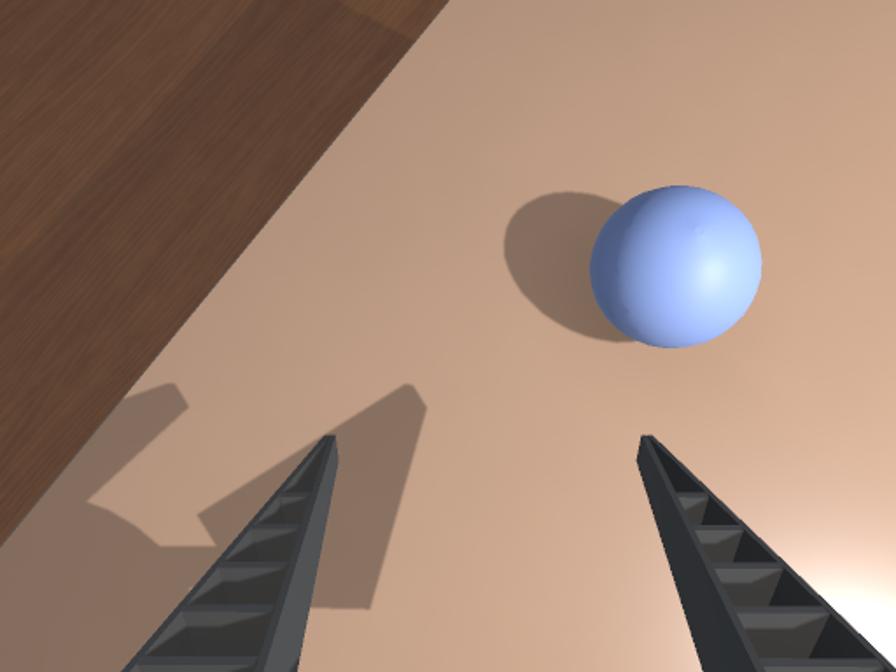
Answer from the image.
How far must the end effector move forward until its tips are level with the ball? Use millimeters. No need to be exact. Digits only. 69
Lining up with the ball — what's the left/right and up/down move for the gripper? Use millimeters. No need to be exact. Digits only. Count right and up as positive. +71, +26
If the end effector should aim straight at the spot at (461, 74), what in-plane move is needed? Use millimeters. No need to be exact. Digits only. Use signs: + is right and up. -6, +71
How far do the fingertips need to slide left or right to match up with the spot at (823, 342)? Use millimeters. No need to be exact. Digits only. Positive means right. +157
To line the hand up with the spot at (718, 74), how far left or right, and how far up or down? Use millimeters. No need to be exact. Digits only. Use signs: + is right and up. +129, +72
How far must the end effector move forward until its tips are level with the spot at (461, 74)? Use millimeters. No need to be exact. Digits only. 218
